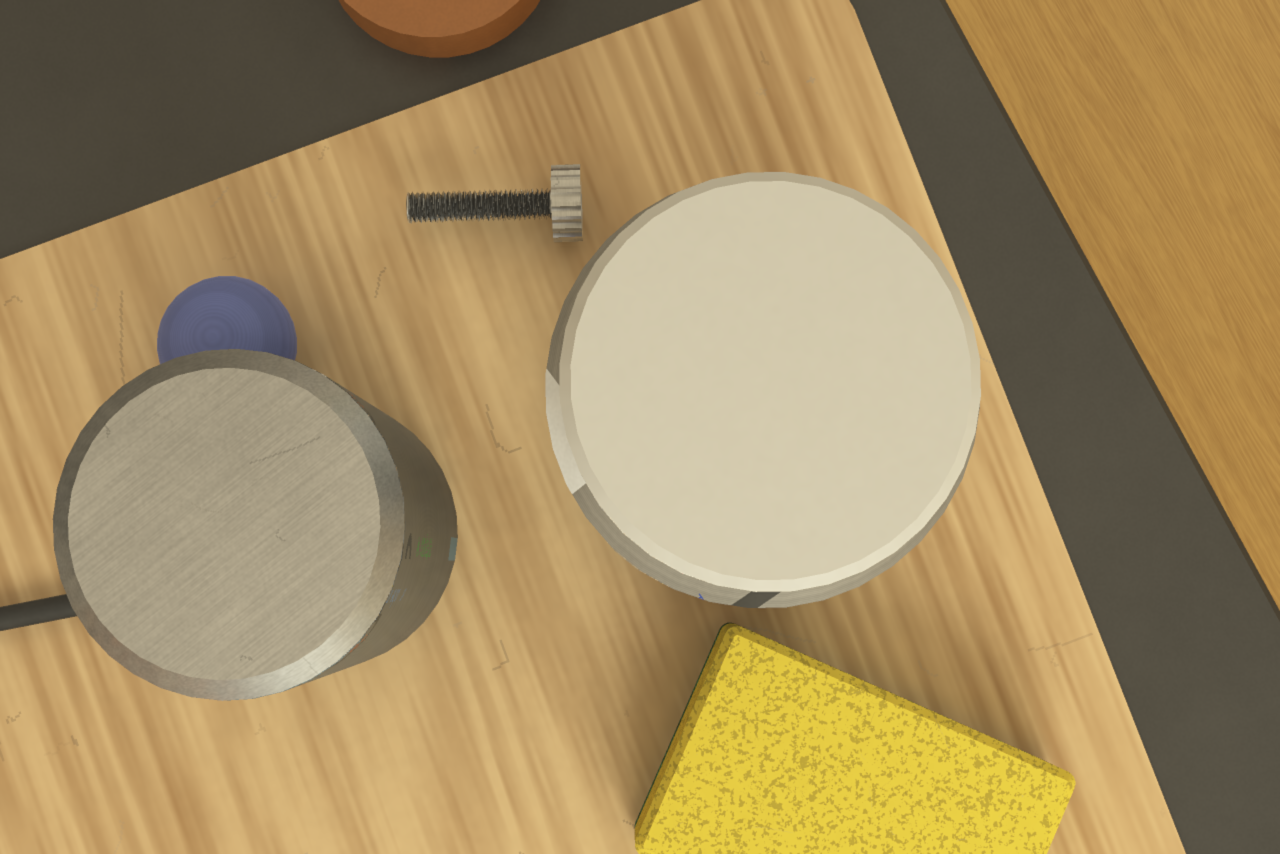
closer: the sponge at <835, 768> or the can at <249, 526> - the can
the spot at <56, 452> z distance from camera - 18.9 in
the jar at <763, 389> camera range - 12.9 in
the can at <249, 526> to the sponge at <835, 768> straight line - 6.2 in
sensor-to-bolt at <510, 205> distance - 18.6 in
